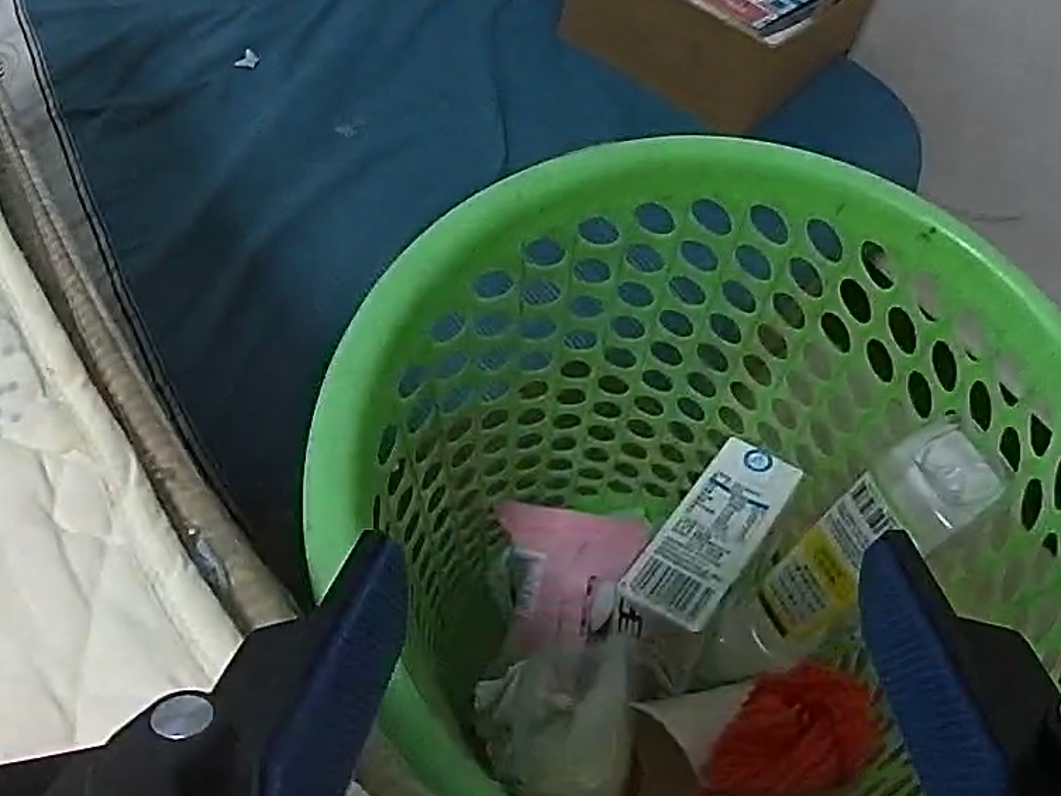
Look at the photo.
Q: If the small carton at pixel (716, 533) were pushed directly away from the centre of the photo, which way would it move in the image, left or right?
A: right
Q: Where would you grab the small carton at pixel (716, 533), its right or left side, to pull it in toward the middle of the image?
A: left
